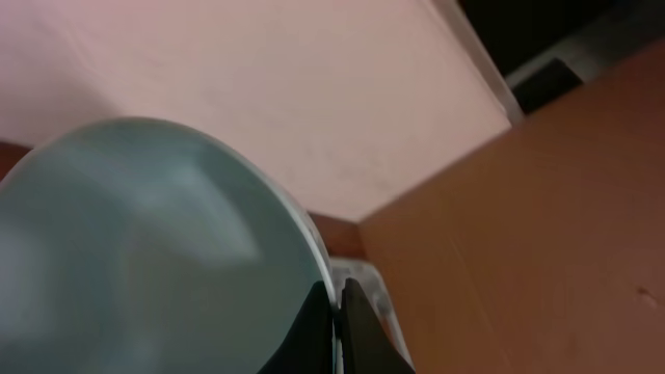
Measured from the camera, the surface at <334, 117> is forty-three centimetres away.
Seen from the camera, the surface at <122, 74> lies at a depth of twenty-nine centimetres.
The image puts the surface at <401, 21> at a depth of thirty-four centimetres.
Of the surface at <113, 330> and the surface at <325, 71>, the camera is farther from the surface at <325, 71>.
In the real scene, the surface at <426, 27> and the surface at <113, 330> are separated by thirty-seven centimetres, point to point.
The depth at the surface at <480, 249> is fifty-five centimetres.
